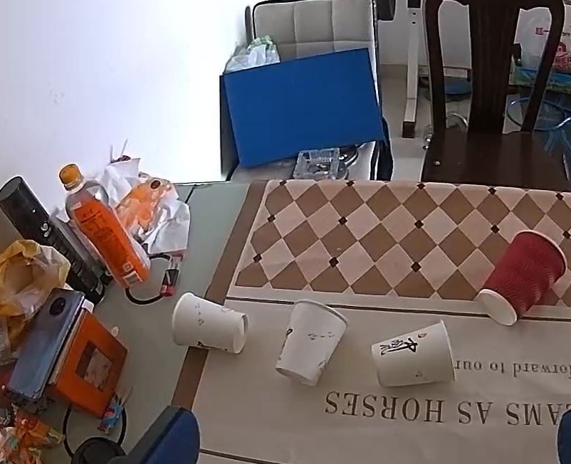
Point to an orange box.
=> 88,368
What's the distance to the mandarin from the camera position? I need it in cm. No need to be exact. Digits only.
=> mandarin not visible
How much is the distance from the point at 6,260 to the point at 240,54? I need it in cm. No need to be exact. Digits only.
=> 99
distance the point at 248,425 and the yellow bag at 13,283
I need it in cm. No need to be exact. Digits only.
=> 39
